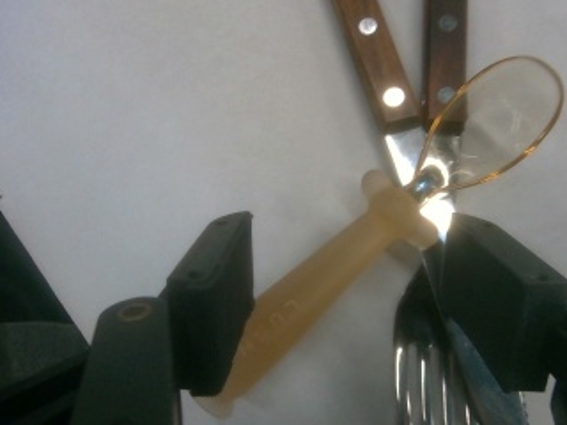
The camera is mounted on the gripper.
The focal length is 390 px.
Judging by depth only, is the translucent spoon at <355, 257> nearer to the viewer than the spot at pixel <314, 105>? Yes
